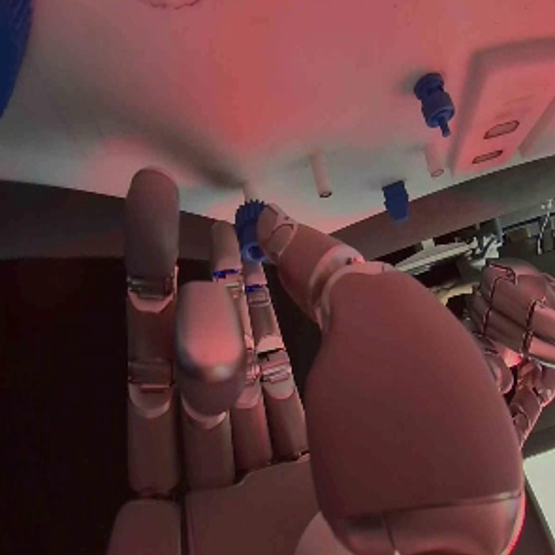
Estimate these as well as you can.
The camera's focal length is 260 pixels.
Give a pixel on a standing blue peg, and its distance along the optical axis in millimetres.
[431, 98], 84 millimeters
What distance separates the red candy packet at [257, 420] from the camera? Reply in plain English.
I can't see the red candy packet here.
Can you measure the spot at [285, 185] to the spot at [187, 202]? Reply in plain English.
The distance from the spot at [285, 185] to the spot at [187, 202] is 58 millimeters.
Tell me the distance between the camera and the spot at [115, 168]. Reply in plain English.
Relative to the camera, the spot at [115, 168] sits at a depth of 93 millimeters.
